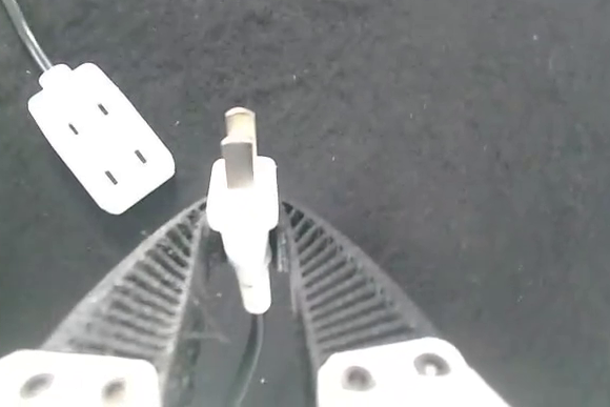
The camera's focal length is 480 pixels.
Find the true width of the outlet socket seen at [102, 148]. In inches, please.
1.2 in
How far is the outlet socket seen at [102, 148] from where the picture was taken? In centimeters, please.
The camera is 17.0 cm from the outlet socket seen at [102, 148].
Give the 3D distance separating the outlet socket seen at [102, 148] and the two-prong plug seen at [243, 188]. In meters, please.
About 0.079 m.
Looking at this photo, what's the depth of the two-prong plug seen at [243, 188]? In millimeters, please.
It's about 114 mm away.
